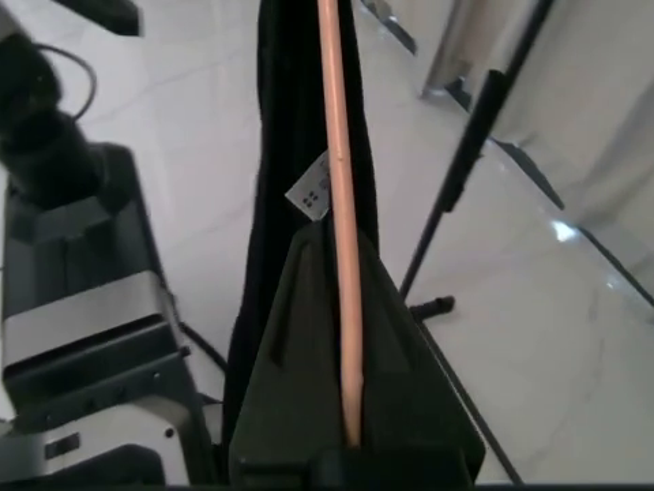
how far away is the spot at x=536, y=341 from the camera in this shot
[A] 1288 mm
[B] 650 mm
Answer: A
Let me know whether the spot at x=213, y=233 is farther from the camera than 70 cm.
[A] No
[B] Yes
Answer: B
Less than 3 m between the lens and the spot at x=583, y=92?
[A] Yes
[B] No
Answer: A
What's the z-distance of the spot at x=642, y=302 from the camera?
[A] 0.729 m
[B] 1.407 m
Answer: B
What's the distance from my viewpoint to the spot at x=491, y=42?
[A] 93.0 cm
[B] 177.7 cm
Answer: B
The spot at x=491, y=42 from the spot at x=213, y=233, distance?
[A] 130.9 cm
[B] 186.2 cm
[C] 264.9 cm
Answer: A
